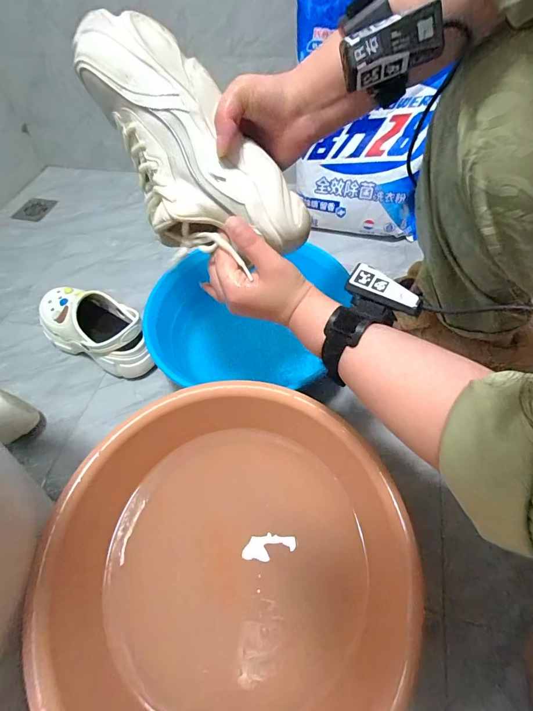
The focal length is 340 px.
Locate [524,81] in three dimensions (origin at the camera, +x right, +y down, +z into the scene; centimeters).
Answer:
(20.1, -21.4, 26.2)

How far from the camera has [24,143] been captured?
1022 millimetres

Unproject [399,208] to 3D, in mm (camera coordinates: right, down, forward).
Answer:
(291, -322, 737)

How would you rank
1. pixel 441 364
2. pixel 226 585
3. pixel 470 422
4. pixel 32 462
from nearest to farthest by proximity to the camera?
1. pixel 470 422
2. pixel 441 364
3. pixel 226 585
4. pixel 32 462

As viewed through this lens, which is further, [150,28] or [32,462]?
[32,462]

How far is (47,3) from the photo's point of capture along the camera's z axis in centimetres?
70.4

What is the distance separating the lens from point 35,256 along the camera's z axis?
34.28 inches

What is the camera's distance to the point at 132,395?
0.619 metres

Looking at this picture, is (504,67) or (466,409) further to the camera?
(504,67)

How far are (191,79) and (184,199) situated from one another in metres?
0.101

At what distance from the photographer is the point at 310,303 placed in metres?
0.314

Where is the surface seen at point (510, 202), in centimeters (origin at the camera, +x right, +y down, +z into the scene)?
(22.1, -13.9, 30.5)

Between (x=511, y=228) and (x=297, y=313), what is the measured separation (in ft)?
0.726

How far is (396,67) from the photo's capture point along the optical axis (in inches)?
9.88

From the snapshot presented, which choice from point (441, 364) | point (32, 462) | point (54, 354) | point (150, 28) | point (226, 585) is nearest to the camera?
point (441, 364)

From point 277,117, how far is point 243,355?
0.370m

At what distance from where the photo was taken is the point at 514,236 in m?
0.327

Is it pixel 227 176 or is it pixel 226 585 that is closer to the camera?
pixel 227 176

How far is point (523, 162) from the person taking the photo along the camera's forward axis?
0.923 feet

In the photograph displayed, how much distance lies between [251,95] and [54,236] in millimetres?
835

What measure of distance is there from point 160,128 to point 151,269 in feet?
1.790

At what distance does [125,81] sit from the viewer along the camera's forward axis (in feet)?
0.959

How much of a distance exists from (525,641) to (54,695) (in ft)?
1.623
